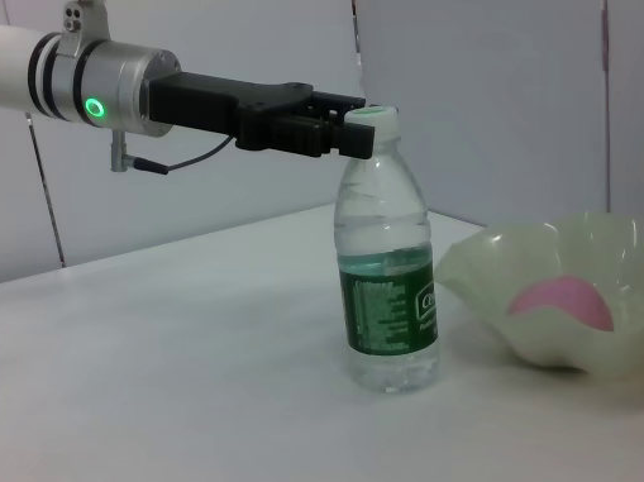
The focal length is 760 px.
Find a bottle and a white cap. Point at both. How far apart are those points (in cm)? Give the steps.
Bottle: pixel (381, 213), depth ≈ 45.9 cm
White cap: pixel (383, 118), depth ≈ 45.0 cm
Gap in the image plane ≈ 5.5 cm
Depth gap = 45.9 - 45.0 = 0.9 cm
Distance = sqrt(gap in the image plane^2 + depth gap^2) = sqrt(5.5^2 + 0.9^2) = 5.6 cm
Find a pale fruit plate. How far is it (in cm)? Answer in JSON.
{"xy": [631, 261], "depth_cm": 58.4}
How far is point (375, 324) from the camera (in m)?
0.473
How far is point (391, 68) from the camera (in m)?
0.903
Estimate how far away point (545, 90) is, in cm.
67.9
